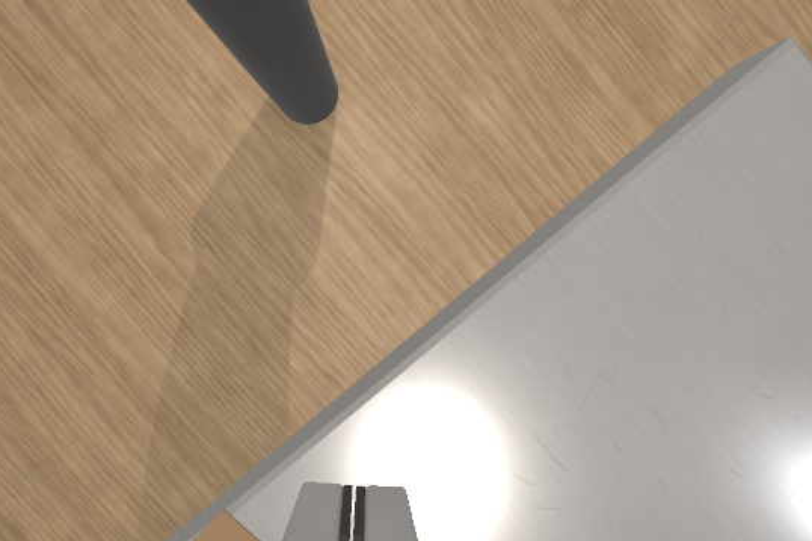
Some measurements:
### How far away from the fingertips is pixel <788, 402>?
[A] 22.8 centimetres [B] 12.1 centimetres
[B]

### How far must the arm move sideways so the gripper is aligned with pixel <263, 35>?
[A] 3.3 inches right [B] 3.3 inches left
[B]

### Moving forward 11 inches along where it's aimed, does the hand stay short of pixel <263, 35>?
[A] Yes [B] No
[A]

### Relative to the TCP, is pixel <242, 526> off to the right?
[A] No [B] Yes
[A]

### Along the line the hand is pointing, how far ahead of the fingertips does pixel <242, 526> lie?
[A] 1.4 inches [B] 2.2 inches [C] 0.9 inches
[C]

